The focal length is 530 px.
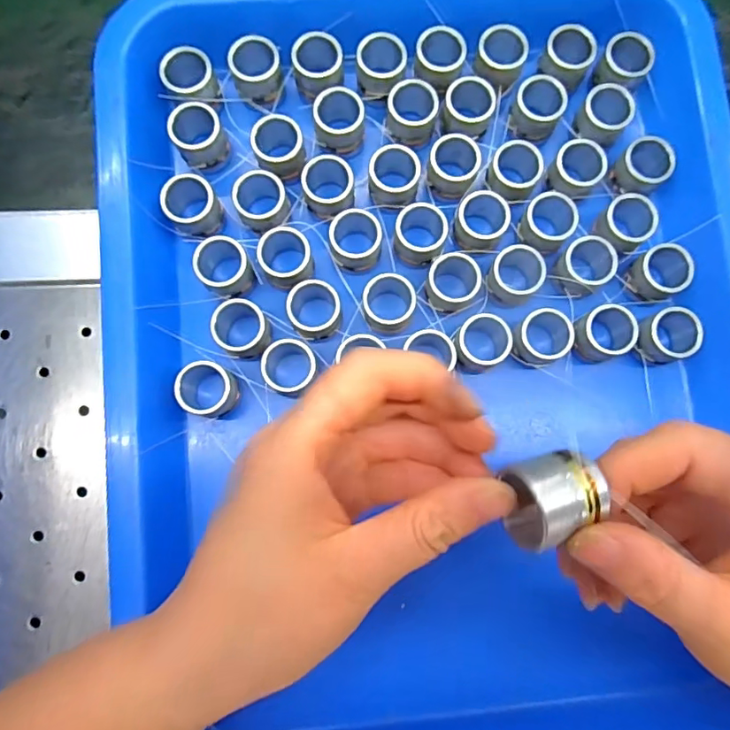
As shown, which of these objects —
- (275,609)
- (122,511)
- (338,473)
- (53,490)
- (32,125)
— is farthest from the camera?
(32,125)

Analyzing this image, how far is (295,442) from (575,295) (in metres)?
0.18

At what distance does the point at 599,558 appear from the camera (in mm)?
139

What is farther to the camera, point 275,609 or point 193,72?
point 193,72

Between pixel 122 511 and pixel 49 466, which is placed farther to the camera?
pixel 49 466

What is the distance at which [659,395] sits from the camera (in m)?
0.26

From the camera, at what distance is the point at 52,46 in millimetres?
309

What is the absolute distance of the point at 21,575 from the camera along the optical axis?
0.25 m

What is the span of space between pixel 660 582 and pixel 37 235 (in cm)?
34.4

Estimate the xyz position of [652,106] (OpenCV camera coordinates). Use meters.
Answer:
(0.153, -0.136, 0.281)

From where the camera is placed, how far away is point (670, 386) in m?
0.26

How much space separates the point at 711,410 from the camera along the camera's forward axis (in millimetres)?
249

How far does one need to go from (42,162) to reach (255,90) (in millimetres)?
122

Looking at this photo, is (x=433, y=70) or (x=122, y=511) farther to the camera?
(x=433, y=70)

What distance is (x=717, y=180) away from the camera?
0.820ft

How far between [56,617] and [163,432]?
103 millimetres

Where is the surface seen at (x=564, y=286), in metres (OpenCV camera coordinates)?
(0.100, -0.039, 0.261)

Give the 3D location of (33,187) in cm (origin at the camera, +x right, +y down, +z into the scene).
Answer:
(-17.5, -9.3, 29.4)

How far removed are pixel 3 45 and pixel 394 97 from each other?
220 millimetres

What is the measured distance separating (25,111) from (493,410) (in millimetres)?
296

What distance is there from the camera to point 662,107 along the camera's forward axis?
0.28m

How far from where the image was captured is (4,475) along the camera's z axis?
259 mm

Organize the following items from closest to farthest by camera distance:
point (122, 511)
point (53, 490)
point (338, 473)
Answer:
point (338, 473), point (122, 511), point (53, 490)
